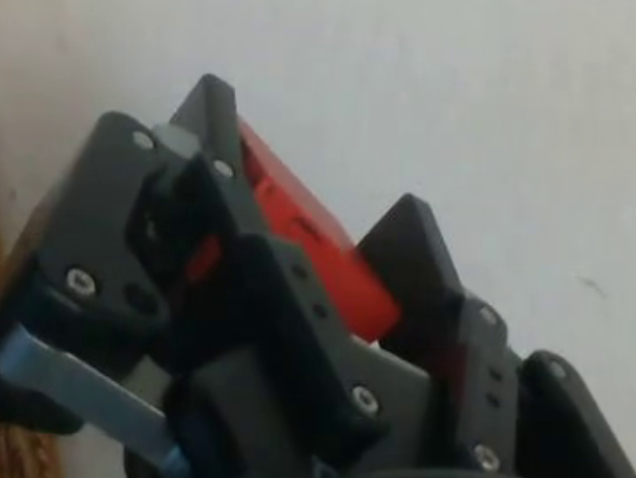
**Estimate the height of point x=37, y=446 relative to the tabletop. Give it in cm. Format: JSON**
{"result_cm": 6.5}

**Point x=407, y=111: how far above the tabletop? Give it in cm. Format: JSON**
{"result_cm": 0.0}

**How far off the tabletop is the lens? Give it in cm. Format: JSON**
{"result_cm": 42.9}

